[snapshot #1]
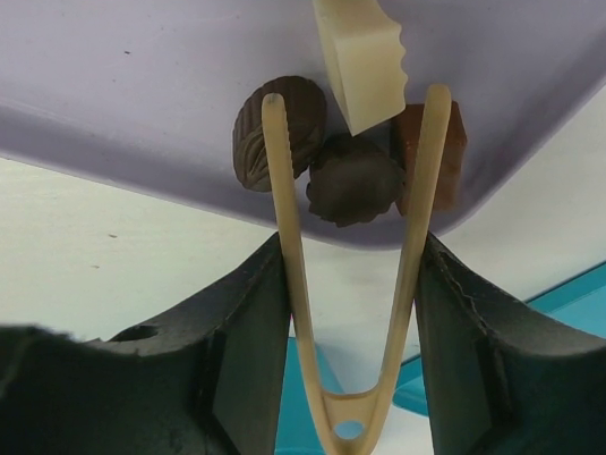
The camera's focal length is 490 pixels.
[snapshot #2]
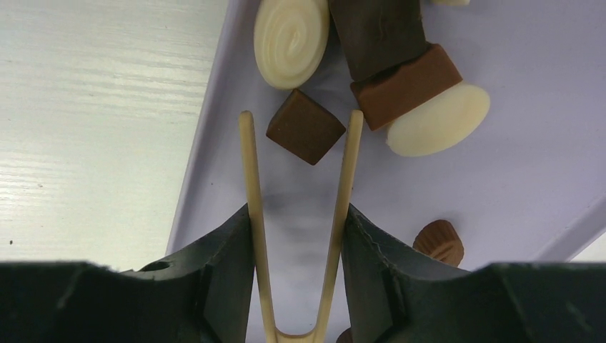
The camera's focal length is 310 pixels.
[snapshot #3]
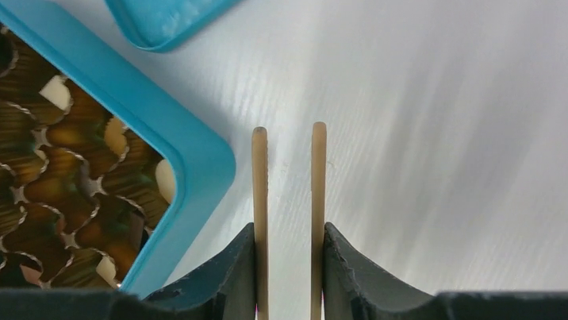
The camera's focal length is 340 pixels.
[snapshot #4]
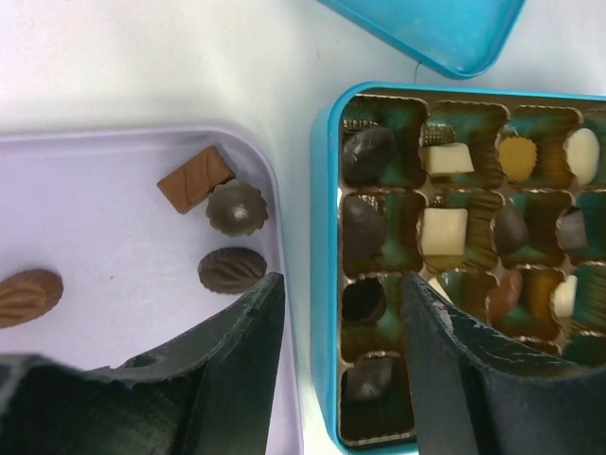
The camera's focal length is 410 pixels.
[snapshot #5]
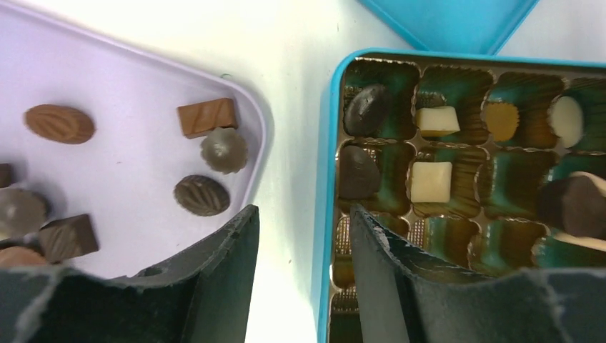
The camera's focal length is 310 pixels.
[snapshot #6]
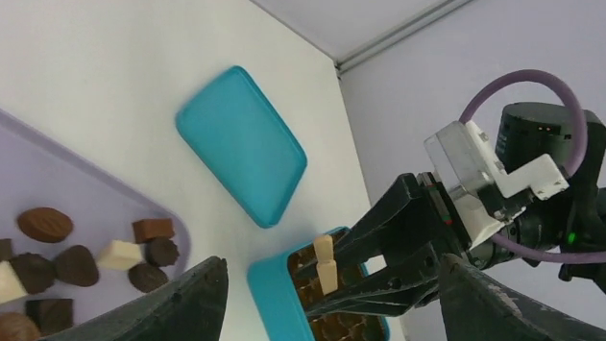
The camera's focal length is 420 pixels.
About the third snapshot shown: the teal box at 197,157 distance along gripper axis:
4.1 cm.
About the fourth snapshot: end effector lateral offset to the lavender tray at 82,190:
Left by 13.2 cm.
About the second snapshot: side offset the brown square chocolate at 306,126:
Right by 0.3 cm.
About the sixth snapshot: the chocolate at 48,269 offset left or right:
Left by 20.5 cm.
